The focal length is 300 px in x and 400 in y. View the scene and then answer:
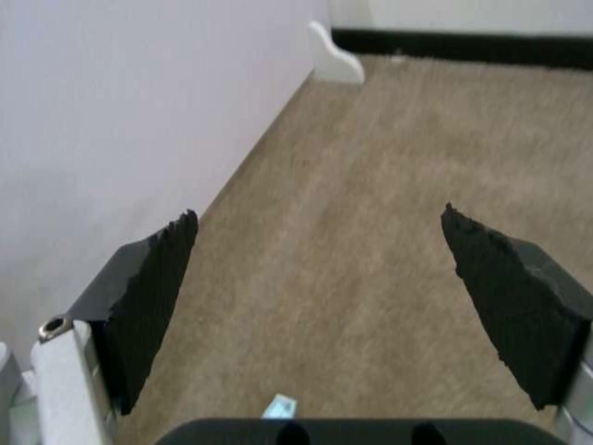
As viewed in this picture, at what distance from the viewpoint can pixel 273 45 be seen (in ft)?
2.082

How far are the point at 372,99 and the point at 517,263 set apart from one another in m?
0.640

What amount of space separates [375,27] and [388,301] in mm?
567

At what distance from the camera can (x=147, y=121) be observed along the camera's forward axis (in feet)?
1.430

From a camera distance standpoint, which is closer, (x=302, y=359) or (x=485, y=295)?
(x=485, y=295)

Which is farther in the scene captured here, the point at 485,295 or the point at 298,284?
the point at 298,284

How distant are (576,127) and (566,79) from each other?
117mm

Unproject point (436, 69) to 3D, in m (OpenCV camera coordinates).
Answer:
(0.317, -0.263, 0.685)

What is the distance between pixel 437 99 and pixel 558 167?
0.235m

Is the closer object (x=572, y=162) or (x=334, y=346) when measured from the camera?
(x=334, y=346)

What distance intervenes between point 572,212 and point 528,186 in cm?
6.0

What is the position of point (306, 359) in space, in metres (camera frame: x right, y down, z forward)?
(0.011, 0.134, 0.391)

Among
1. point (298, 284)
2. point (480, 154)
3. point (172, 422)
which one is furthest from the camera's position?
point (480, 154)

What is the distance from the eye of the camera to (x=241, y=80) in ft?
1.889

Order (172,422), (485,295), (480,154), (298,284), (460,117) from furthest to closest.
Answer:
(460,117)
(480,154)
(298,284)
(172,422)
(485,295)

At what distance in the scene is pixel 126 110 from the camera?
0.407 meters

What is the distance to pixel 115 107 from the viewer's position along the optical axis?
39.5 centimetres

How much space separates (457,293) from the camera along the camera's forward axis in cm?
39.5

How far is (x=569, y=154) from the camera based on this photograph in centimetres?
47.7

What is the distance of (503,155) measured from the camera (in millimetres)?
505

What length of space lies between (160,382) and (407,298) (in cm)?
35.4

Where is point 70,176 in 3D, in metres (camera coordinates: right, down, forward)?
(-0.281, -0.043, 0.366)

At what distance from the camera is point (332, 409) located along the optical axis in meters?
0.352
